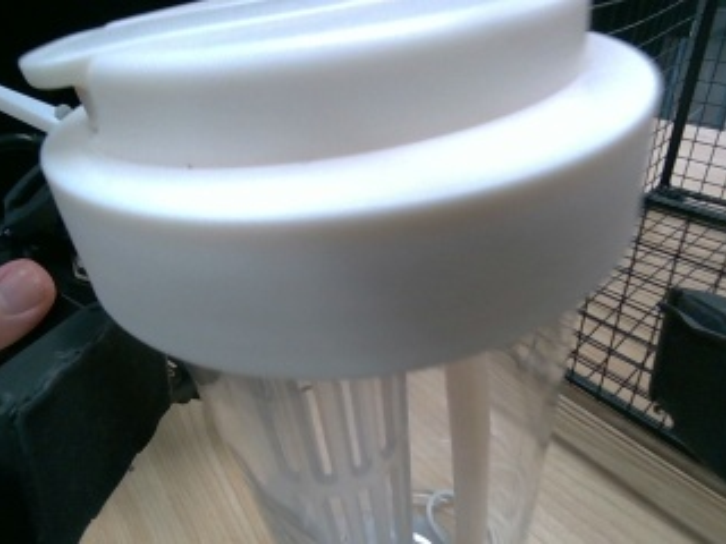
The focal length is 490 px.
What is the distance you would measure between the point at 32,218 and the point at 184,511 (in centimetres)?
12.5

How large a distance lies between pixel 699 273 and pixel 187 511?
29.0cm

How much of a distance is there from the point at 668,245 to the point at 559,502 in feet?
0.633

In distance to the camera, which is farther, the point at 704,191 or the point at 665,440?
the point at 704,191

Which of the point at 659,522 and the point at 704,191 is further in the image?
the point at 704,191

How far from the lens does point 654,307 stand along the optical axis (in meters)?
0.258

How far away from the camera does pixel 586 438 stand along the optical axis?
0.661 feet

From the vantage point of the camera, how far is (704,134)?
42.7 cm

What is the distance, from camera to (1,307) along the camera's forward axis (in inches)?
6.17

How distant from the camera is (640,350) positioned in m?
0.236

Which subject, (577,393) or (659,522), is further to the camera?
(577,393)

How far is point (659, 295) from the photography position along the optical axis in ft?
0.869

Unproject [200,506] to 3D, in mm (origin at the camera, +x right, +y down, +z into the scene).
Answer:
(-65, 95, 198)

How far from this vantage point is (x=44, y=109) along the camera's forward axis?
0.165 meters

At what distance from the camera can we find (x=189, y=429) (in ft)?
0.756

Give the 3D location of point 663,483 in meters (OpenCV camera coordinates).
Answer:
(0.112, 0.079, 0.182)

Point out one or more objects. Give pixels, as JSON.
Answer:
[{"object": "tumbler", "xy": [341, 227]}]

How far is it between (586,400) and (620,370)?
1.01 inches
